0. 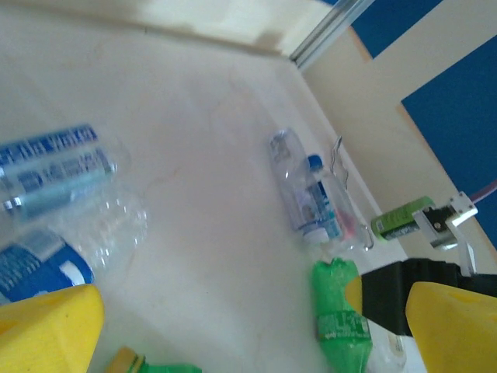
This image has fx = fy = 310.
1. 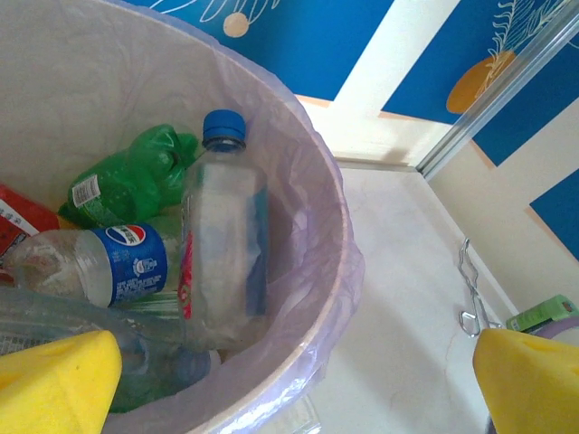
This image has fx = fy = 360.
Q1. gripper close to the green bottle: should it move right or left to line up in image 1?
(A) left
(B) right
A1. (A)

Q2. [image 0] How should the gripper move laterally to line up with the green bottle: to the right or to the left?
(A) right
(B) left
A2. (A)

